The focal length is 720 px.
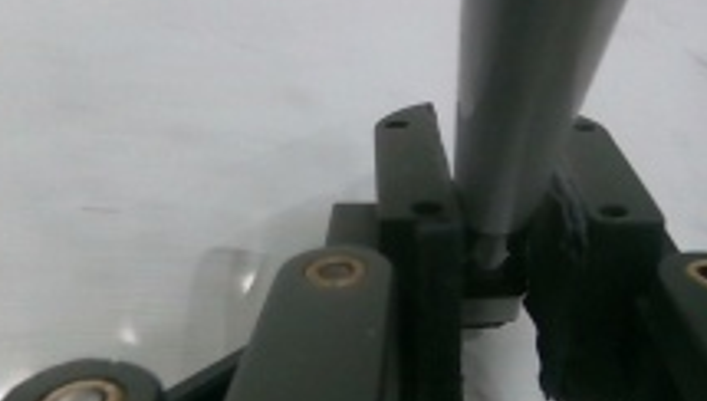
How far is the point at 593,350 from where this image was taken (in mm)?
86

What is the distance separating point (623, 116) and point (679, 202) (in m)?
0.022

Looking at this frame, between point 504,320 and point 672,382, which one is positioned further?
point 504,320

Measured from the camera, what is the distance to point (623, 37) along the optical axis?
15.3 cm

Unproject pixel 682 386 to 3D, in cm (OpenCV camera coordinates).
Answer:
(3.3, 1.9, 6.8)

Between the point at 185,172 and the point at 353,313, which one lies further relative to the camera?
the point at 185,172

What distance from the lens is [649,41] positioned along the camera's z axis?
15.5 cm

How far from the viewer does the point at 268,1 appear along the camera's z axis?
5.06 inches

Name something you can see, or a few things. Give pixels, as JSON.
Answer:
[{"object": "grey marker", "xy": [547, 24]}]

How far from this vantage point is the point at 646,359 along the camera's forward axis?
0.079m

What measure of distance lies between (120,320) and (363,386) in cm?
5.6

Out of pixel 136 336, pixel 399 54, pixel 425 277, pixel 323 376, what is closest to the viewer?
pixel 323 376

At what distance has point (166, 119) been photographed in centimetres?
11.7

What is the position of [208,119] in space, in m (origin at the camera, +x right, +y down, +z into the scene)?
(-0.023, -0.013, 0.119)

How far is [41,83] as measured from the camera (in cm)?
11.2

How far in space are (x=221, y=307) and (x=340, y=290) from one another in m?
0.040

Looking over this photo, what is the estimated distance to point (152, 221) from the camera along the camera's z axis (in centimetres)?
11.1
